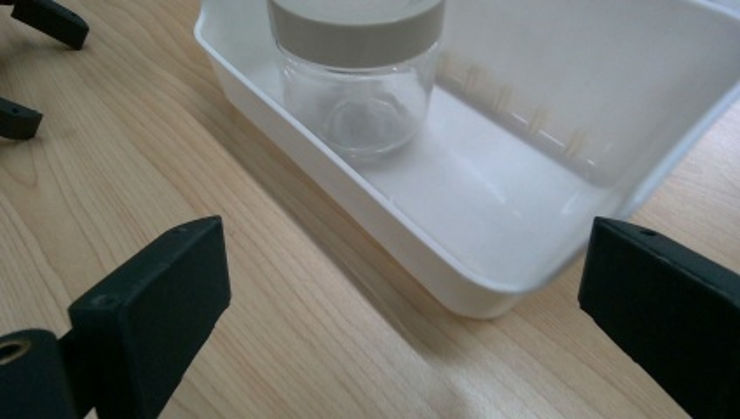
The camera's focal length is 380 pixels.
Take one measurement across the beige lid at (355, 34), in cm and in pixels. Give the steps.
Real size ≈ 6.8 cm
Edge pixels: (274, 34), (438, 34)
Size in pixels = 438 - 274 = 164 px
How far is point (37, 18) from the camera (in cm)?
26.3
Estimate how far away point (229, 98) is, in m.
0.230
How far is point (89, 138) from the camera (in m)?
0.231
